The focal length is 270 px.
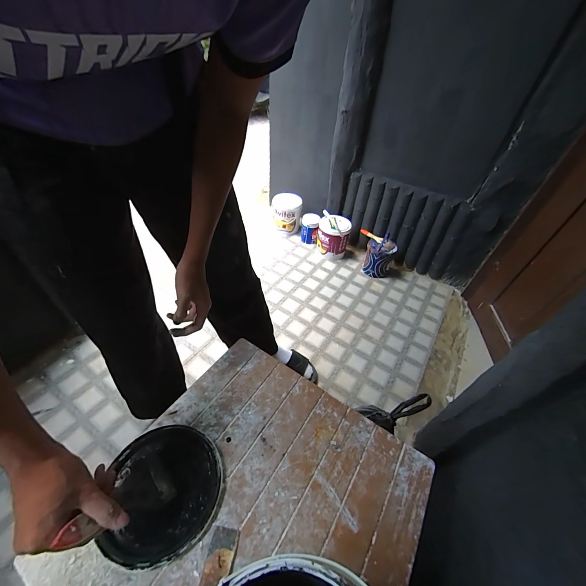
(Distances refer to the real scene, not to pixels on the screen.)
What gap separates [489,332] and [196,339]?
1.346 m

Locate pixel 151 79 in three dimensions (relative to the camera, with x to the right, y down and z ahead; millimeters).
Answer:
(-198, -300, 381)

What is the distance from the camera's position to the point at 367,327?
1277mm

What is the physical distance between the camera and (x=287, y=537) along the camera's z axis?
396 mm

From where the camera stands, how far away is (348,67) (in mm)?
1178

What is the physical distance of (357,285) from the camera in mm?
1505

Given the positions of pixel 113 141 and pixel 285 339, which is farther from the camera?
pixel 285 339

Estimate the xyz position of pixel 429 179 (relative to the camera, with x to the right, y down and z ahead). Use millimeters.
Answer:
(639, -534, 1273)

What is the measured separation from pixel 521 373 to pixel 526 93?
1009mm

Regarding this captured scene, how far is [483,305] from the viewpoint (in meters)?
1.352

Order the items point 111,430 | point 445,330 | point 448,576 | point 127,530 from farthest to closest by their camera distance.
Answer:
point 445,330 > point 111,430 > point 448,576 > point 127,530

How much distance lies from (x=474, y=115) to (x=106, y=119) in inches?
49.37

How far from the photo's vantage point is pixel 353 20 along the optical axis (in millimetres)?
1075

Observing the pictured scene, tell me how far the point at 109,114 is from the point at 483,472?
0.844 m

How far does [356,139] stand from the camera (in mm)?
1336

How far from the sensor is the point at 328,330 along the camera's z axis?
4.103 feet

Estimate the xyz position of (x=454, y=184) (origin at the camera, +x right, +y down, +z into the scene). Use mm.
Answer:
(731, -492, 1230)

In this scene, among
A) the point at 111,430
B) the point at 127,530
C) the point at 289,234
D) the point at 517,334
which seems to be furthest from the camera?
the point at 289,234

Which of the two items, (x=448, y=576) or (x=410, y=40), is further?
(x=410, y=40)

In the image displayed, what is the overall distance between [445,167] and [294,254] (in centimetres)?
84.6

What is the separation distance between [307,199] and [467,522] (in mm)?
1576

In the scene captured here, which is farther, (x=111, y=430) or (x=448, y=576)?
(x=111, y=430)

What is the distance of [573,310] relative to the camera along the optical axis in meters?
0.461
